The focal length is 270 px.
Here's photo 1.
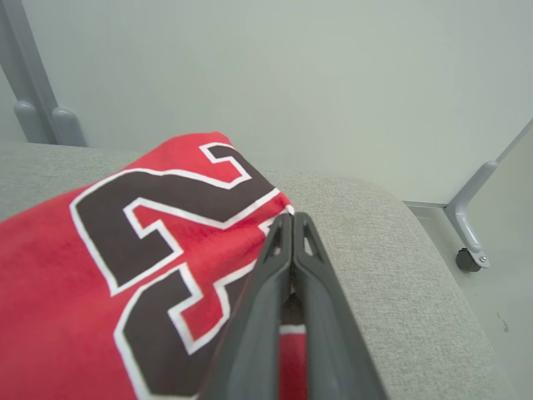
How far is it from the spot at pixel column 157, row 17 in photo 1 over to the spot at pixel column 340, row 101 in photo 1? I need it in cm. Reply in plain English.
roughly 33.3 centimetres
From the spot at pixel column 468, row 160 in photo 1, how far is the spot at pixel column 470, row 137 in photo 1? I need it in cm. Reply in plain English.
Best guess: 7.7 centimetres.
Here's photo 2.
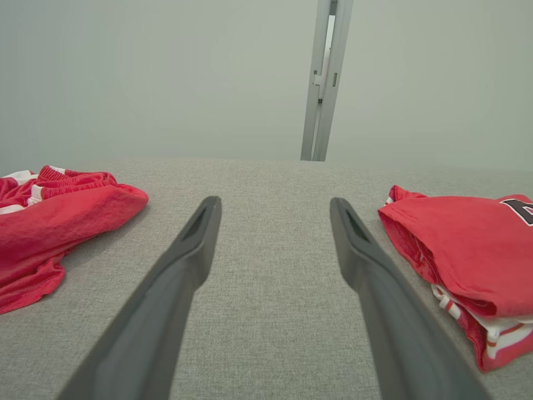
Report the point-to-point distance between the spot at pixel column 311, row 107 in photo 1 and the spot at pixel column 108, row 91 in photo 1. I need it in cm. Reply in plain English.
Looks like 35.9 centimetres.
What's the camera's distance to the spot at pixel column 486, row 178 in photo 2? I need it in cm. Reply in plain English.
Maybe 48.7 centimetres.
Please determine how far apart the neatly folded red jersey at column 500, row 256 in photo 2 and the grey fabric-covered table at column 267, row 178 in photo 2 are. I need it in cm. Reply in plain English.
Roughly 29.8 centimetres in a straight line.
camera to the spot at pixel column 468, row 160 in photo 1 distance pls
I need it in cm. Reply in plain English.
About 65.6 centimetres.
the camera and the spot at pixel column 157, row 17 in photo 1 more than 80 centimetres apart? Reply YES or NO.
NO
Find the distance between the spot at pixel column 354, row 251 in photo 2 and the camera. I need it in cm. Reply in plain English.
8.2 centimetres from the camera.
